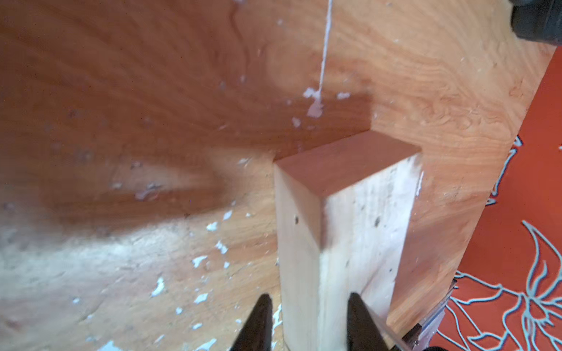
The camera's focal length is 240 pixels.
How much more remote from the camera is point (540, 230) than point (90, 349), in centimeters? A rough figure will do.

37

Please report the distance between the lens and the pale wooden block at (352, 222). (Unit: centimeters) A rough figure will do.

11

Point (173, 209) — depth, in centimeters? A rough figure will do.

11

